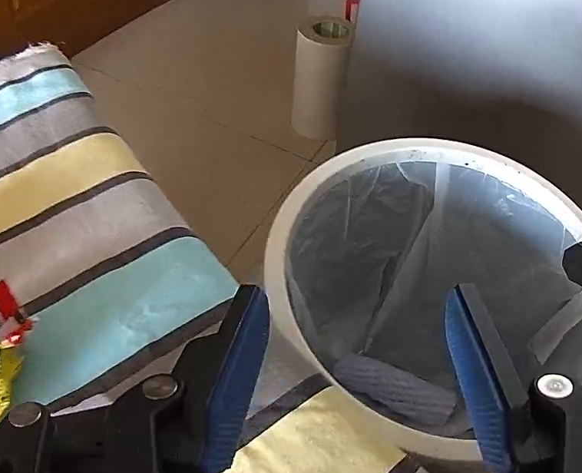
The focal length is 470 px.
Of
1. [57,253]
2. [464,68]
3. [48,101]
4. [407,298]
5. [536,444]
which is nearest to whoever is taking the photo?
[536,444]

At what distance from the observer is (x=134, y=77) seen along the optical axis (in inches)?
46.33

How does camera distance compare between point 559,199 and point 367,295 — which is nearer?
point 559,199

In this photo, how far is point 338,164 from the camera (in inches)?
12.99

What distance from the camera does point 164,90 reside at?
1148 millimetres

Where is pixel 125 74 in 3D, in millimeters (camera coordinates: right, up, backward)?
(-465, 424, -1183)

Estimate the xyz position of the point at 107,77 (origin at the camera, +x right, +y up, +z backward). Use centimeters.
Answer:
(-51.3, 41.1, -117.2)

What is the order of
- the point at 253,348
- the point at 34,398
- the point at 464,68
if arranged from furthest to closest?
the point at 464,68 > the point at 34,398 > the point at 253,348

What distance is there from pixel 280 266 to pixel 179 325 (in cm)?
8.5

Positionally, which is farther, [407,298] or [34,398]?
[407,298]

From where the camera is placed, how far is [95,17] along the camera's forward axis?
1.224 meters

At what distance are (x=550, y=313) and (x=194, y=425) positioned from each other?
0.336 meters

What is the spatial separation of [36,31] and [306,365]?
126.1 cm

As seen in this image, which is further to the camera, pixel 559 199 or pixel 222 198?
pixel 222 198

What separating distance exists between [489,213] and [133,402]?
13.50 inches

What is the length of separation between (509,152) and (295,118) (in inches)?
20.59

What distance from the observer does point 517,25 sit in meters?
0.506

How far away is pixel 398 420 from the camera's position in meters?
0.388

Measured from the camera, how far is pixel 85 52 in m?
1.251

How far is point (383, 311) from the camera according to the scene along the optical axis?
0.443 metres

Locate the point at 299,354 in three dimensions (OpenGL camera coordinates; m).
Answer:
(0.003, -0.052, -0.204)

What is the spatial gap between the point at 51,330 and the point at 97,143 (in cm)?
12.8

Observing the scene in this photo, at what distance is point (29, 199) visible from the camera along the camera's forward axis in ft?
0.806
